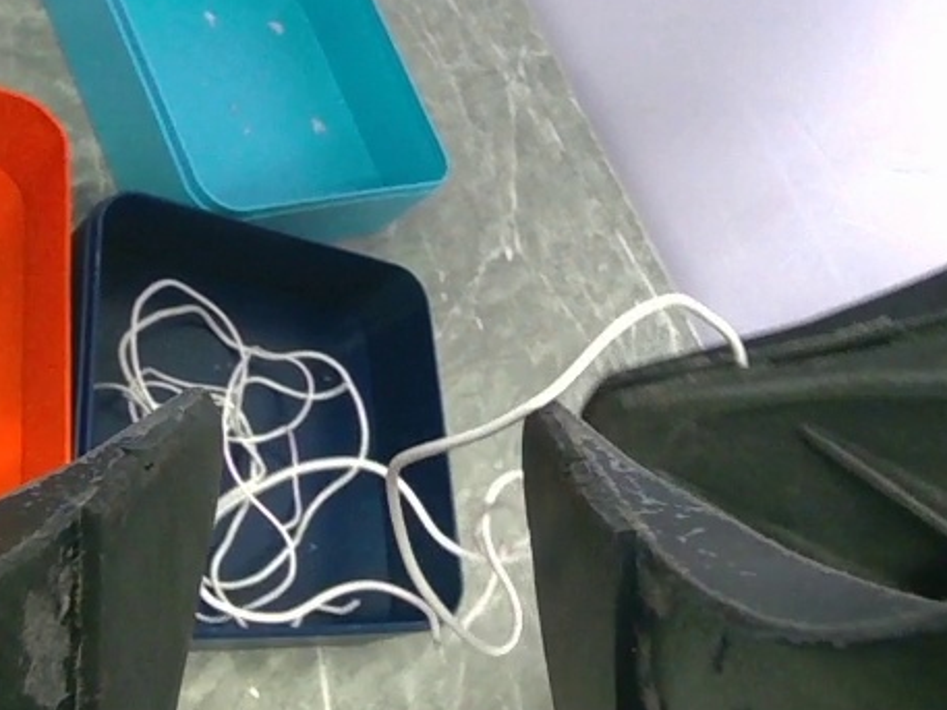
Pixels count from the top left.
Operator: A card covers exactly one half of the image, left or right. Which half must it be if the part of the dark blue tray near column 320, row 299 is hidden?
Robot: left
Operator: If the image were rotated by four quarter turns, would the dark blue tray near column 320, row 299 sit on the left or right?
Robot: left
